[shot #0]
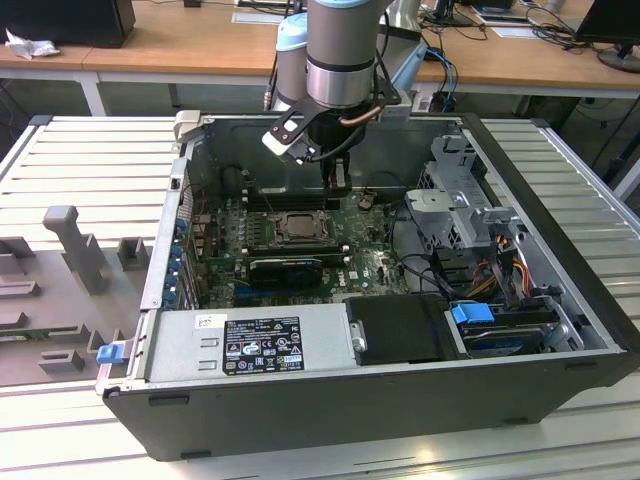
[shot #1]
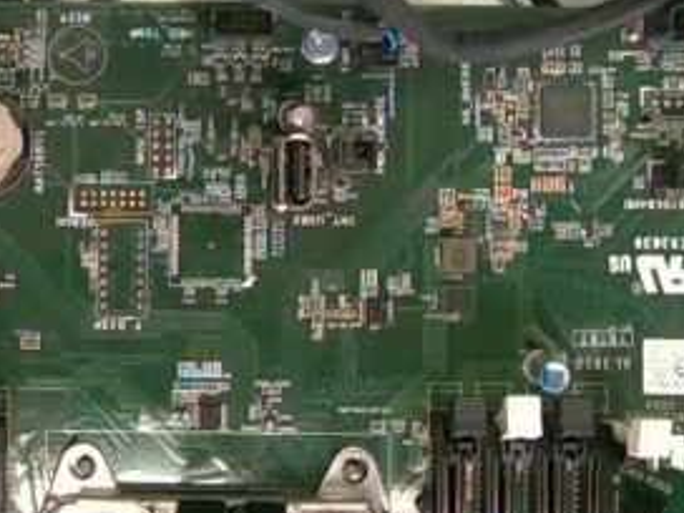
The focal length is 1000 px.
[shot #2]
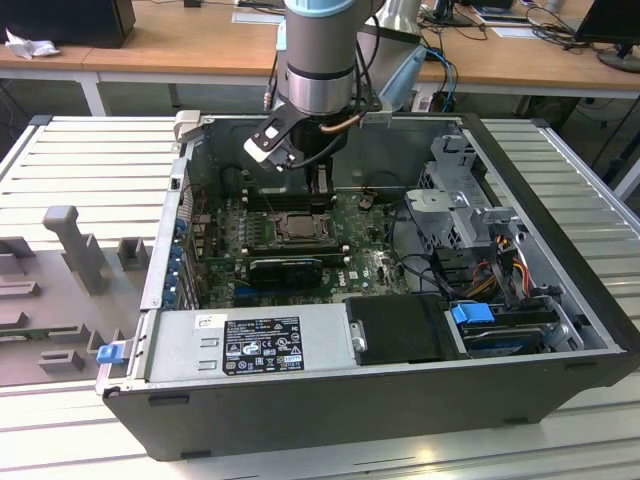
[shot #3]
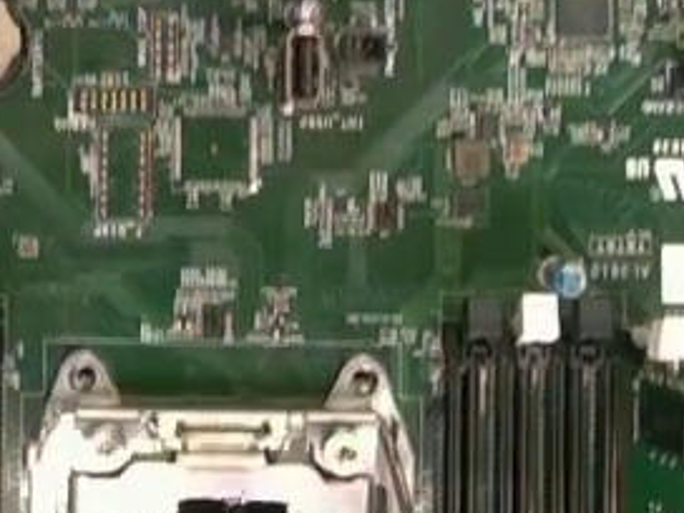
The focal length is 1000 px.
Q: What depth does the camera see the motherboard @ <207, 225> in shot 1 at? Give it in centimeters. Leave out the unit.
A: 20.6
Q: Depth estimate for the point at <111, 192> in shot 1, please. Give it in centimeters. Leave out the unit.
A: 20.3
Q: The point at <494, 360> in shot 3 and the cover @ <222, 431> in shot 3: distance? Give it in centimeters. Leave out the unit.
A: 5.4
